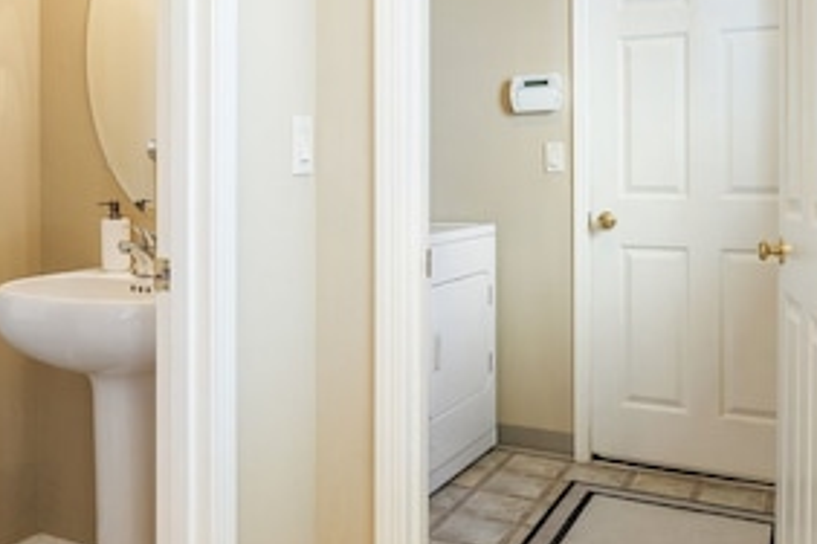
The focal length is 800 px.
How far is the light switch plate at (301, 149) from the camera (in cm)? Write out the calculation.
Edges: (302, 114), (302, 175)
Real size ~ 12.5 cm
Apparent size = 175 - 114 = 61 px
Distance = focal length * real size / apparent size = 800 * 12.5 / 61 = 163.9 cm
